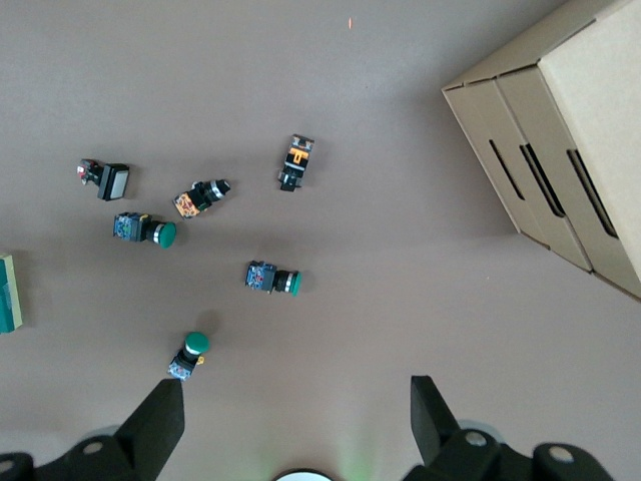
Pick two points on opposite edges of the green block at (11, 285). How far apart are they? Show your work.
True size ≈ 11.7 cm
Edge pixels: (11, 257), (11, 331)
Size in the image = 331 - 257 = 74 px
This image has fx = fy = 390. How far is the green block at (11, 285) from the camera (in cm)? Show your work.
Distance from the camera = focal length * true size / size in the image = 390 * 11.7 / 74 = 61.7 cm
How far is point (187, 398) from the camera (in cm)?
66.4
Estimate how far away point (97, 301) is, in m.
0.610
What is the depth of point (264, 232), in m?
0.576
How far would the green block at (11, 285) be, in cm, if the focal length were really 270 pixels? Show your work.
Distance from the camera = focal length * true size / size in the image = 270 * 11.7 / 74 = 42.7 cm
